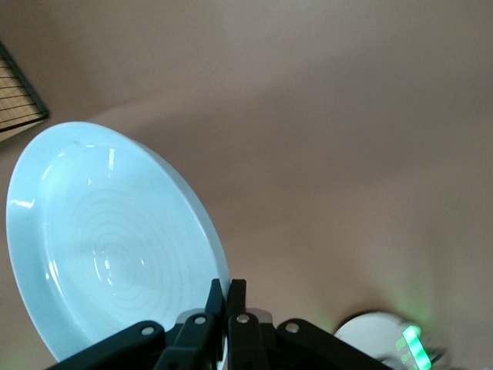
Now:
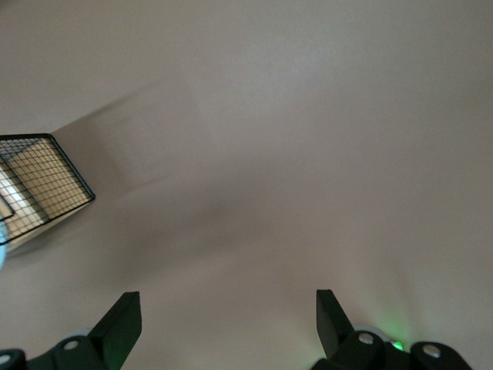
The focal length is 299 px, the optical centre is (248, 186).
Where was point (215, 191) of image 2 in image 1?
[225, 124]
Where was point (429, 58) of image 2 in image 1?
out of view
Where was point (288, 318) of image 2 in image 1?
[297, 291]
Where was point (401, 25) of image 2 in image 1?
out of view
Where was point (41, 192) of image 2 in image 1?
out of view
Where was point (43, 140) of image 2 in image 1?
out of view
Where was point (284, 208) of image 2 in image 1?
[317, 157]
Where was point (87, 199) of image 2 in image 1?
[37, 115]
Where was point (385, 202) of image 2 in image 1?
[452, 163]
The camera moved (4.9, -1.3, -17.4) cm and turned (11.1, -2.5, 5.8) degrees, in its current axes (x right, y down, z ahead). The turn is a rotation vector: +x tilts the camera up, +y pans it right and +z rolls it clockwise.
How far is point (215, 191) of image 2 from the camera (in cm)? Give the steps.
In image 1: (225, 124)
Lens distortion: small
Corrected for the turn = (225, 124) rotated by (-11.1, 2.5, -5.8) degrees = (235, 185)
Parallax in x = 235 − 215 = 20 px
Pixels from centre = 235 − 248 = -13 px
Depth = (focal length × move right − pixels from centre × move ahead) ÷ parallax = (299 × 4.9 − (-13) × (-17.4)) ÷ 20 = (1465.1 − 226.2) ÷ 20 = 1238.9 ÷ 20 = 61.9 cm
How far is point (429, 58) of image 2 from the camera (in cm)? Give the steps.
In image 1: out of view, so can't triangulate
Depth by eye ≈ 55.2 cm
